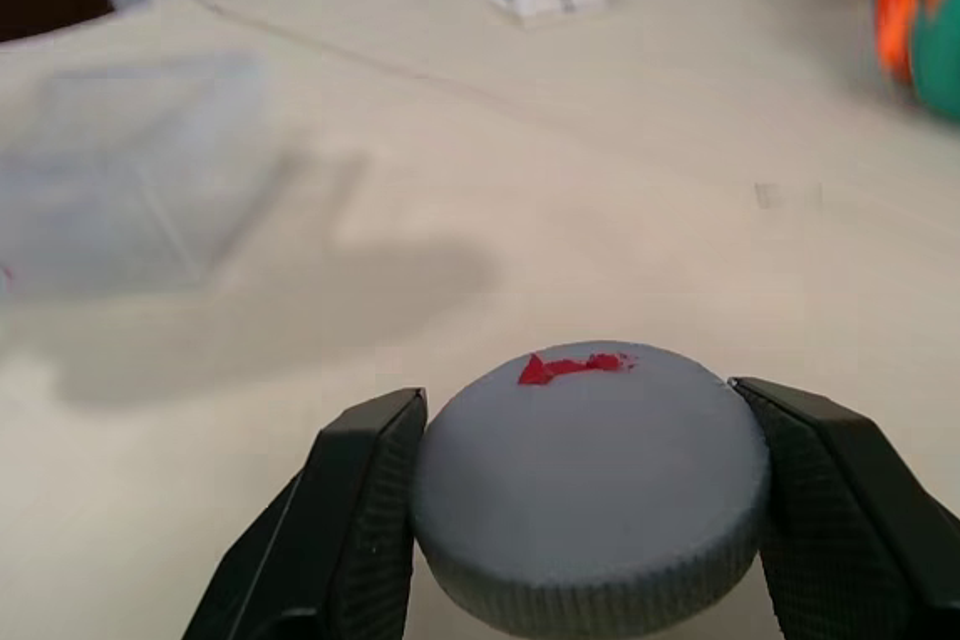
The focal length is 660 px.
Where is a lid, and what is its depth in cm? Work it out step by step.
Position in the image: (587, 483)
Edges: (412, 491), (768, 491)
Size in pixels = 768 - 412 = 356 px
Real size ~ 4.3 cm
Distance from the camera = focal length * real size / size in pixels = 660 * 4.3 / 356 = 8.0 cm
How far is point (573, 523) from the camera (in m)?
0.074
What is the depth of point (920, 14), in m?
0.225
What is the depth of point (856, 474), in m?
0.066
